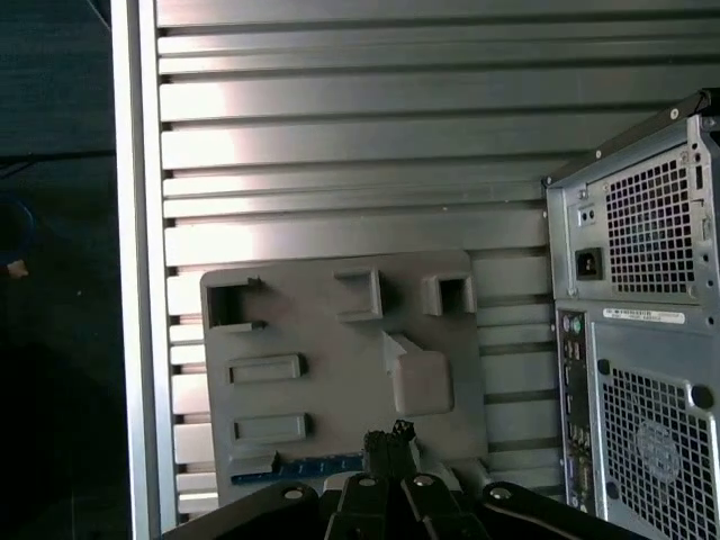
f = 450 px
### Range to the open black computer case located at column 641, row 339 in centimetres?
The camera is 25.5 centimeters from the open black computer case located at column 641, row 339.

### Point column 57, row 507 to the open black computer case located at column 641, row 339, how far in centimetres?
About 142.3 centimeters.

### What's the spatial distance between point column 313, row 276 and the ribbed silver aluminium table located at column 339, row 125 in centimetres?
I'd say 12.7 centimeters.

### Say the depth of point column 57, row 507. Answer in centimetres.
Around 115.1 centimeters.

